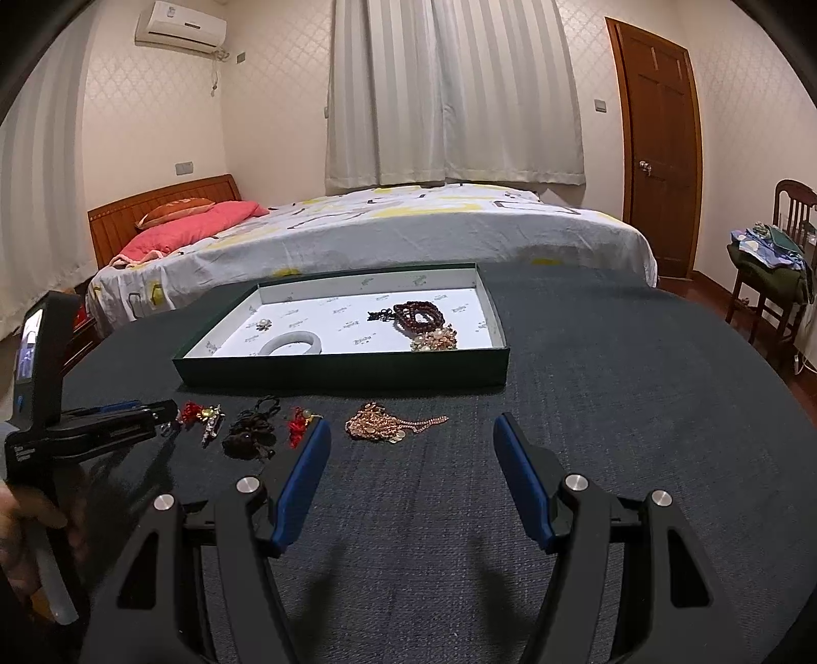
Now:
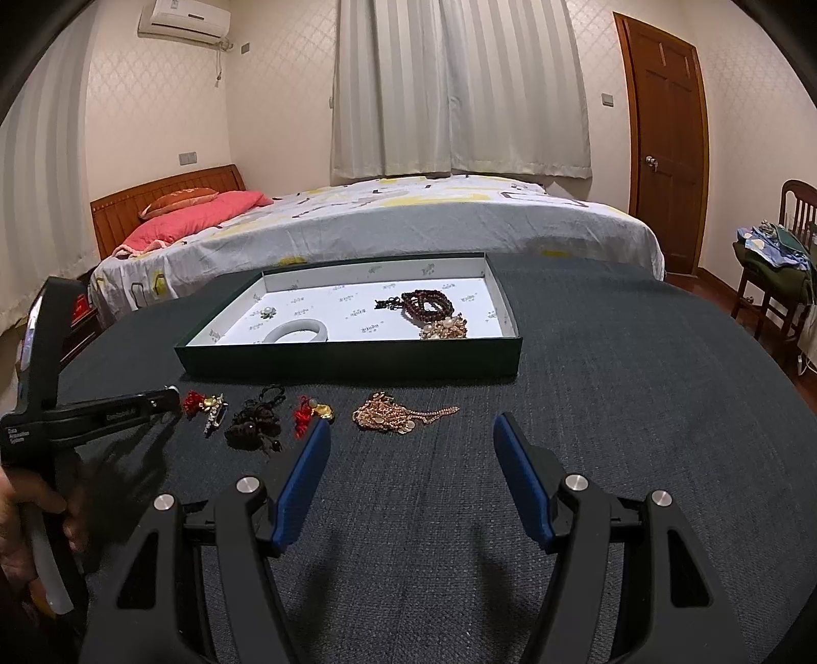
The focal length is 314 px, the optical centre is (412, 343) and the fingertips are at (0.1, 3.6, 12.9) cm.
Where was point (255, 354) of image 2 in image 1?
[251, 366]
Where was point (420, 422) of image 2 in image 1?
[410, 431]
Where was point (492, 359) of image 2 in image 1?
[481, 369]
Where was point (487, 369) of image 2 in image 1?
[476, 378]
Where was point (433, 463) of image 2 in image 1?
[423, 470]
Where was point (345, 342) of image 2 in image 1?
[338, 354]
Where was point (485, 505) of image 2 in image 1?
[472, 511]
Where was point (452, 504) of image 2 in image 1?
[441, 510]
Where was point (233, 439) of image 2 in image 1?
[229, 448]
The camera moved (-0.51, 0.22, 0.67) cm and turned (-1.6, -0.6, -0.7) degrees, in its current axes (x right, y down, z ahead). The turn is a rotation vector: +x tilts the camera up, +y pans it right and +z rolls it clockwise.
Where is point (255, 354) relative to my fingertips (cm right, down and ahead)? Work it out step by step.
Same point in image 1: (251, 366)
Lens distortion: small
With the camera's turn undone = (251, 366) rotated by (1.6, 0.6, 0.7) degrees = (255, 355)
Disparity in y = 355 - 354 = 1 px, too small to triangulate
Depth ~ 24.4 cm
Right of the camera ~ -13.4 cm
Down from the camera ~ 0.9 cm
From the fingertips = (right, down, depth) - fingertips = (-13.4, 0.9, 24.4) - (0.1, 3.6, 12.9) = (-13.5, -2.7, 11.5) cm
If I closed now, would that point be between the fingertips? no
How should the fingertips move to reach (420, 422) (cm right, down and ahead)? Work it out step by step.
Same point in image 1: (410, 431)
Lens distortion: small
With the camera's turn undone = (410, 431) rotated by (1.6, 0.6, 0.7) degrees = (412, 422)
Disparity in x = 412 - 420 = -8 px, too small to triangulate
Depth ~ 20.6 cm
Right of the camera = (x - centre x) * depth / focal length = (420 - 412) * 20.6 / 314 = 0.5 cm
Down from the camera = (y - centre y) * depth / focal length = (422 - 343) * 20.6 / 314 = 5.2 cm
From the fingertips = (right, down, depth) - fingertips = (0.5, 5.2, 20.6) - (0.1, 3.6, 12.9) = (0.4, 1.6, 7.7) cm
If I closed now, would that point be between the fingertips? no
